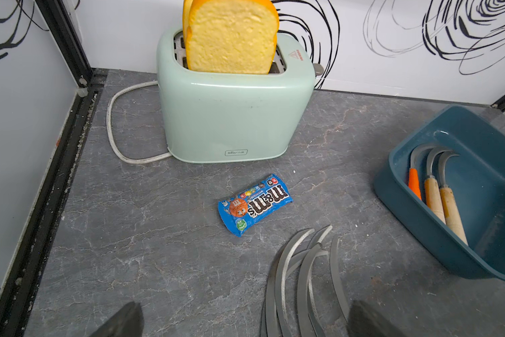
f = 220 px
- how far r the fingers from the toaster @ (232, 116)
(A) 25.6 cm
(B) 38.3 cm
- A
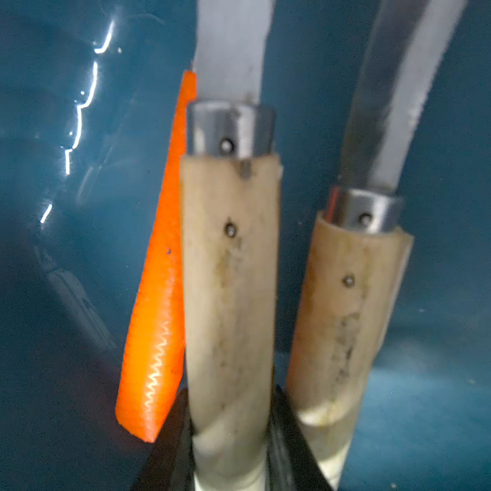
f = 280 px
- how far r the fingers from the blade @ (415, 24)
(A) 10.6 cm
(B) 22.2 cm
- A
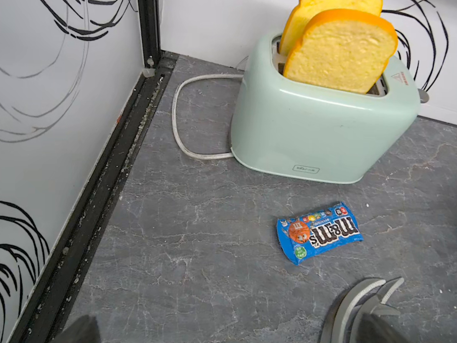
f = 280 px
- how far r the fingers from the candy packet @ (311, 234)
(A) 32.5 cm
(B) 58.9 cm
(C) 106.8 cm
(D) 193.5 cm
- A
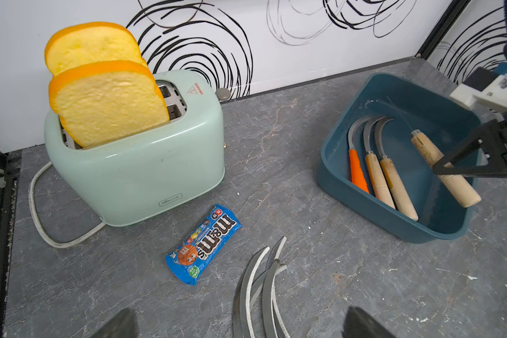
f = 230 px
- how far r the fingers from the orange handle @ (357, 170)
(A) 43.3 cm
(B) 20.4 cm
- A
